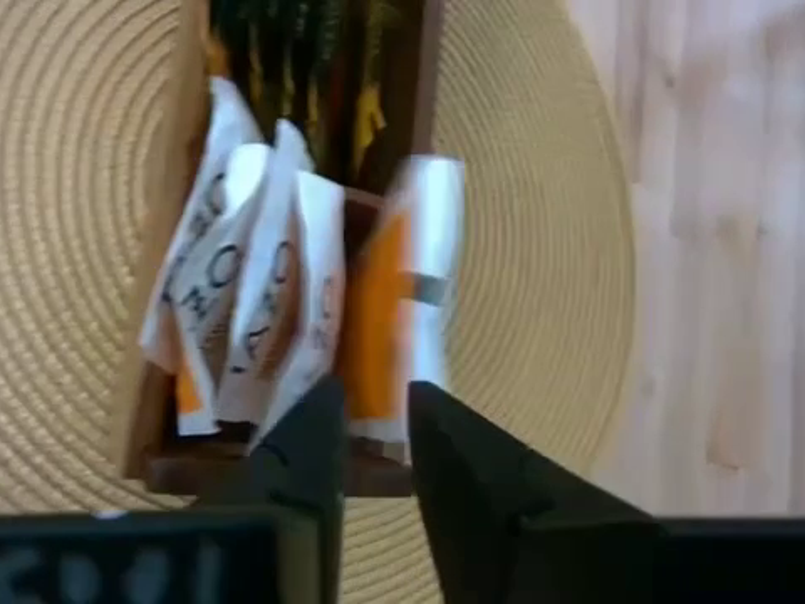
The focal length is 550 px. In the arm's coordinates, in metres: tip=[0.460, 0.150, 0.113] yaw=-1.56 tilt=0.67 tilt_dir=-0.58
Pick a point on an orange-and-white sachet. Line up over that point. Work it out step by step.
Orange-and-white sachet: at (393, 302)
Spot straight below the gripper: (361, 402)
Gap right in the picture: about 0.006 m
Gap up in the picture: about 0.022 m
Picture right, in the arm's axes = (cos(yaw), sin(yaw)) = (cos(-1.56), sin(-1.56)) = (0.011, -1.000)
Picture up, in the arm's axes = (-sin(yaw), cos(yaw)) = (1.000, 0.011)
Move = gap right * picture right + gap up * picture up = 0.006 * (0.011, -1.000) + 0.022 * (1.000, 0.011) = (0.022, -0.006) m
New position = tip + move = (0.460, 0.150) + (0.022, -0.006) = (0.482, 0.144) m
Distance to move = sqrt(0.022^2 + (-0.006)^2) = 0.023 m
Lined up to begin with (within 0.02 m)? 0.023 >= 0.02, so no
